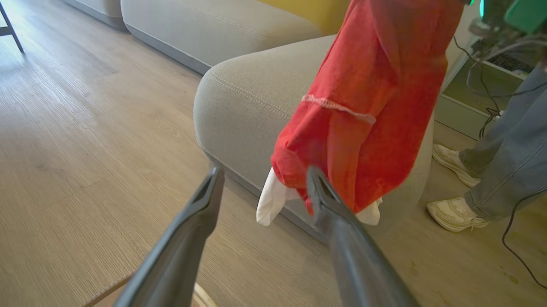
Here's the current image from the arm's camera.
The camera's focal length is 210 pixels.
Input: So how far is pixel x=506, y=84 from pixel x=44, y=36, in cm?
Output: 273.8 centimeters
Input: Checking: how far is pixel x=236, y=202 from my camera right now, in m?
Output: 0.643 meters
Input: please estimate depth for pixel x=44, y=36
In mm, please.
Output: 1214 millimeters
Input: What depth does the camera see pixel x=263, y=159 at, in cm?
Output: 48.8 centimeters
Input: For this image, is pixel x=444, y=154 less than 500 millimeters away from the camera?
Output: no
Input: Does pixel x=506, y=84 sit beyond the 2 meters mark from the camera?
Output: no
